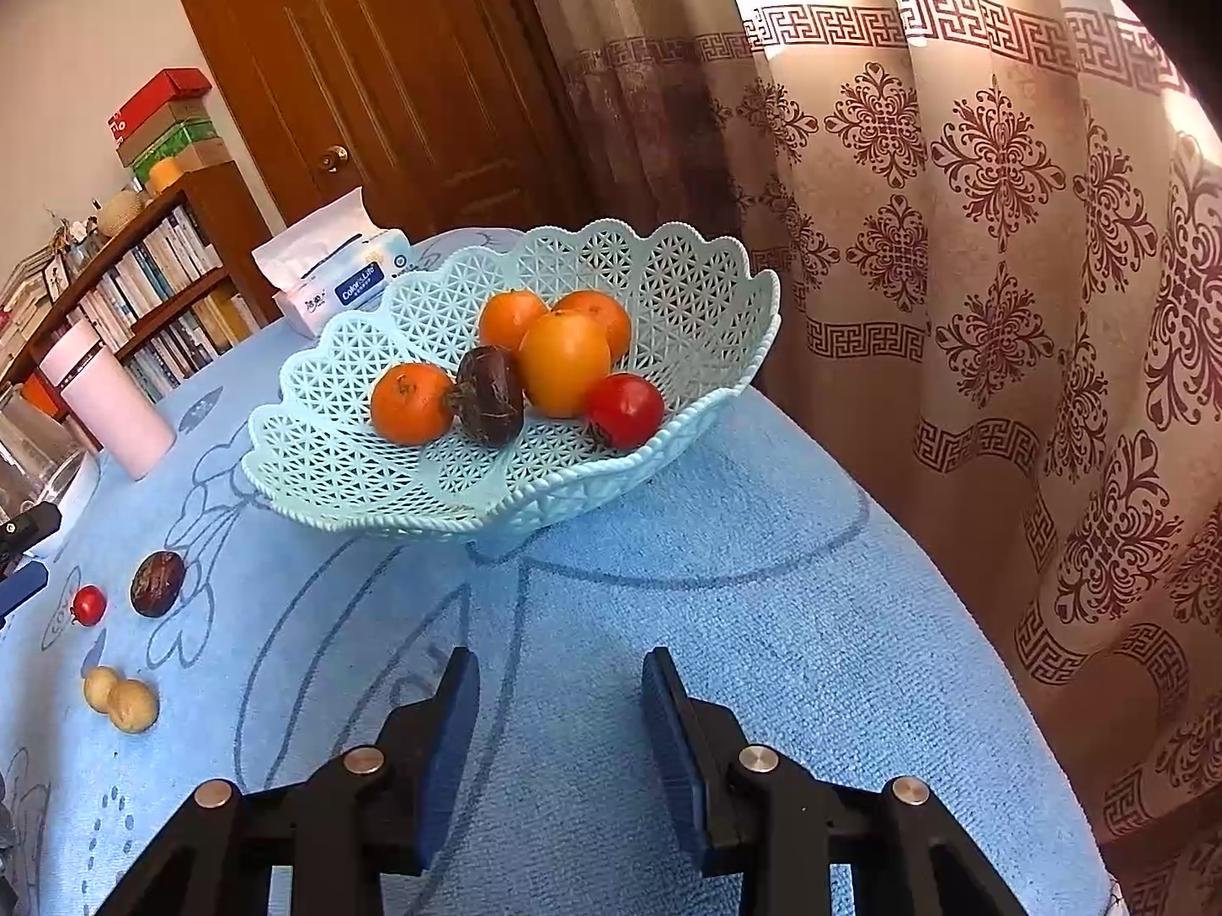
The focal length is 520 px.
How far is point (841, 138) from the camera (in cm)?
35.4
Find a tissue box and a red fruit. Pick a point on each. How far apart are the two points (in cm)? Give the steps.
Tissue box: at (330, 264), depth ≈ 39.1 cm
Red fruit: at (625, 405), depth ≈ 17.7 cm
Difference across the image ≈ 30.2 cm
Depth difference = 39.1 - 17.7 = 21.4 cm
Total distance = sqrt(difference across the image^2 + depth difference^2) = sqrt(30.2^2 + 21.4^2) = 37.0 cm
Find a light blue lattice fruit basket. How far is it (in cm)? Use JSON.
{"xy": [704, 317], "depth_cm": 20.0}
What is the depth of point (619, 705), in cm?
12.5
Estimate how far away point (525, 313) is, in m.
0.22
